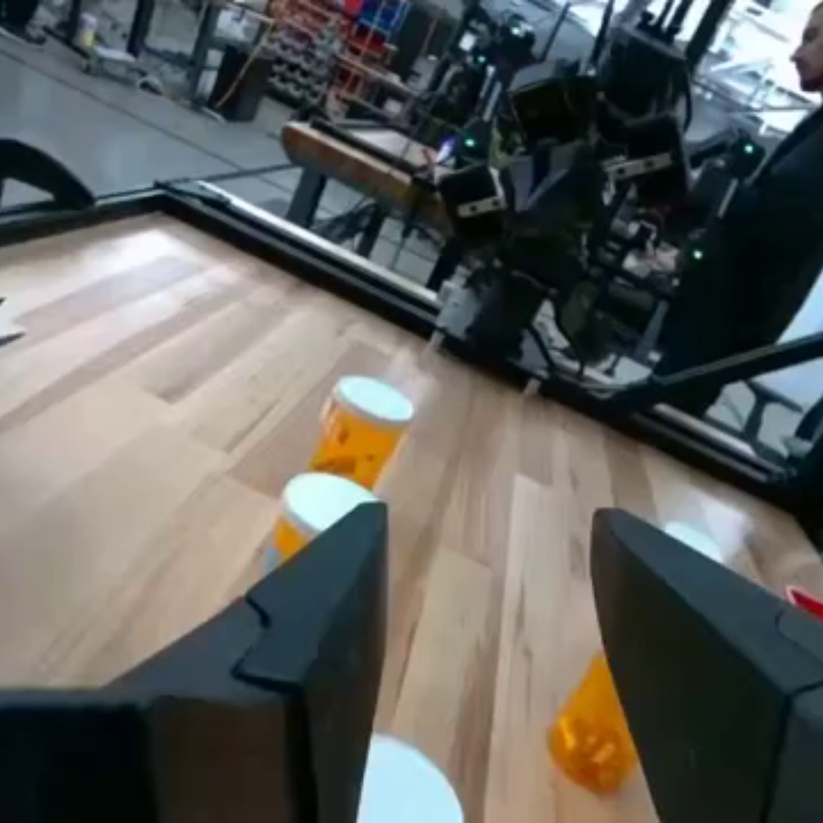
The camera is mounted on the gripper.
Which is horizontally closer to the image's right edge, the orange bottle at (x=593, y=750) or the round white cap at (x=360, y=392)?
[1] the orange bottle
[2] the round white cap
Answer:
1
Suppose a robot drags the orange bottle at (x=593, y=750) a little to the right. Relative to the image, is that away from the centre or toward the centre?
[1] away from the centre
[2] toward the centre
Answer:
1
